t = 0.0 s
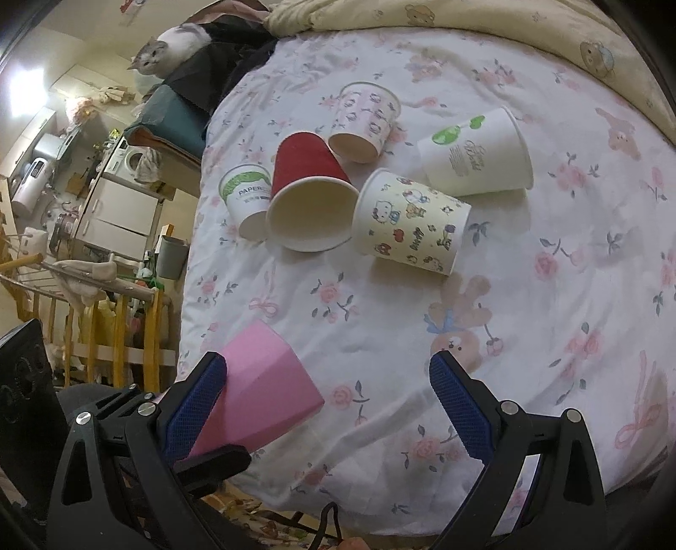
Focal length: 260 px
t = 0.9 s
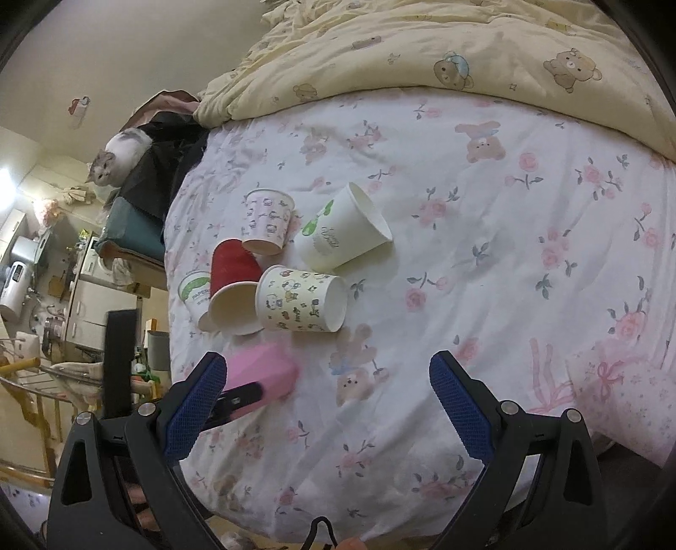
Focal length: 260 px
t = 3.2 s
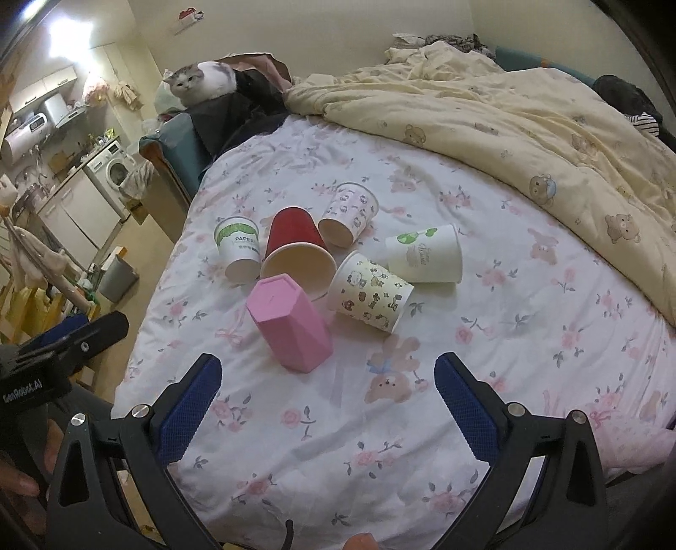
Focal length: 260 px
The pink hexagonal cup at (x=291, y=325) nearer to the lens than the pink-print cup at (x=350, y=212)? Yes.
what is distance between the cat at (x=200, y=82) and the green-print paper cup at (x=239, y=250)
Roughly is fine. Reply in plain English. The 3D distance between the cat at (x=200, y=82) and the green-print paper cup at (x=239, y=250) comes to 748 mm.
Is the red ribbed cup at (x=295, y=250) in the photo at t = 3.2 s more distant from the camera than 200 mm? Yes.
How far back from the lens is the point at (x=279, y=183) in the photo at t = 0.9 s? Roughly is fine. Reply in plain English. The point at (x=279, y=183) in the photo at t = 0.9 s has a depth from the camera of 412 mm.
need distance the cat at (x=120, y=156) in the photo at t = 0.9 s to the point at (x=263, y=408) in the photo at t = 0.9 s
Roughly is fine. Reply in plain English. The segment joining the cat at (x=120, y=156) in the photo at t = 0.9 s and the point at (x=263, y=408) in the photo at t = 0.9 s has a length of 935 mm.
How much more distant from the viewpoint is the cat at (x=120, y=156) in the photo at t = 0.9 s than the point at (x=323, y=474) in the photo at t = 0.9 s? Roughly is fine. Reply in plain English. The distance from the camera to the cat at (x=120, y=156) in the photo at t = 0.9 s minus the distance to the point at (x=323, y=474) in the photo at t = 0.9 s comes out to 409 mm.
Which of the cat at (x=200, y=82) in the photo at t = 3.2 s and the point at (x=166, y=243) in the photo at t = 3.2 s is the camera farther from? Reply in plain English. In terms of distance to the camera, between the cat at (x=200, y=82) in the photo at t = 3.2 s and the point at (x=166, y=243) in the photo at t = 3.2 s the larger belongs to the point at (x=166, y=243) in the photo at t = 3.2 s.
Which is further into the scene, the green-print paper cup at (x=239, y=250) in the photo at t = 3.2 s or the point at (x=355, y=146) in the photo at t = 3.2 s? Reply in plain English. Of the two, the green-print paper cup at (x=239, y=250) in the photo at t = 3.2 s and the point at (x=355, y=146) in the photo at t = 3.2 s, the farther is the point at (x=355, y=146) in the photo at t = 3.2 s.
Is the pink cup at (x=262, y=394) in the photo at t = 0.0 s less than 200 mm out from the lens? Yes.
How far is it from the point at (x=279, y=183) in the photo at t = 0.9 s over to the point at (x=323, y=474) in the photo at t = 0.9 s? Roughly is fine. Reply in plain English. The point at (x=279, y=183) in the photo at t = 0.9 s and the point at (x=323, y=474) in the photo at t = 0.9 s sit about 417 mm from each other.
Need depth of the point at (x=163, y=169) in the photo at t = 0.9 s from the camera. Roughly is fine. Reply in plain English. The point at (x=163, y=169) in the photo at t = 0.9 s appears at a camera distance of 788 mm.
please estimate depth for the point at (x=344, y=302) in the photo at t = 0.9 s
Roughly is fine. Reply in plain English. The z-distance from the camera to the point at (x=344, y=302) in the photo at t = 0.9 s is 259 mm.
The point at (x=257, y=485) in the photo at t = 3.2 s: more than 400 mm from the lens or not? No.
